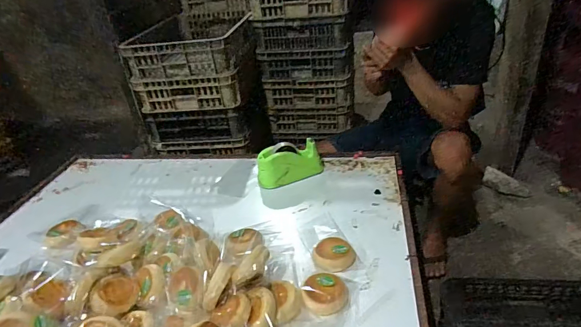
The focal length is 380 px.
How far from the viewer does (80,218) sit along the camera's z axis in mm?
1091

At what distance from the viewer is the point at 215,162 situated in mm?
1335

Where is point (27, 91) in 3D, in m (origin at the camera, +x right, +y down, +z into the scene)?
(-1.594, -0.438, 2.308)

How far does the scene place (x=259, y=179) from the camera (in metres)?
1.16

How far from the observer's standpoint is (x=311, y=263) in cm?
87.1

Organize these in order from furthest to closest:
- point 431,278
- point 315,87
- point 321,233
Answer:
1. point 315,87
2. point 431,278
3. point 321,233

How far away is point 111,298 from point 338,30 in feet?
4.14

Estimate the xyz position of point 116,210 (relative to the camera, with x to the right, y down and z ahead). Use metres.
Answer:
(-0.516, 0.138, 1.129)

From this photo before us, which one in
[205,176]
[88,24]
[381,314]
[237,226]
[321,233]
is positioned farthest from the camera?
[88,24]

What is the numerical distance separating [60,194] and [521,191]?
5.526ft

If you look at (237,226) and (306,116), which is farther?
(306,116)

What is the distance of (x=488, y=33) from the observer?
1042 mm

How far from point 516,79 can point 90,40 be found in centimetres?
233.1

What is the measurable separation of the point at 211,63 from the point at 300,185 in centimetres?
57.9

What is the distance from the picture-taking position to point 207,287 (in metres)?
0.74

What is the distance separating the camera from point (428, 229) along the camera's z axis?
1.25m

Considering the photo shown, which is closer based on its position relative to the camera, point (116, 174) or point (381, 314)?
point (381, 314)

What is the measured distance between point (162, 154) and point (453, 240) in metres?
1.16

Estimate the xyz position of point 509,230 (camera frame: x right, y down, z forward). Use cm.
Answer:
(70.0, 21.5, 121.9)

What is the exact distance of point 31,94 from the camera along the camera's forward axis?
91.02 inches

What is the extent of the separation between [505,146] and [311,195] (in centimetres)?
89.4

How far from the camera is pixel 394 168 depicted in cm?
116.8

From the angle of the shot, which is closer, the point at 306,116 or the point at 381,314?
the point at 381,314
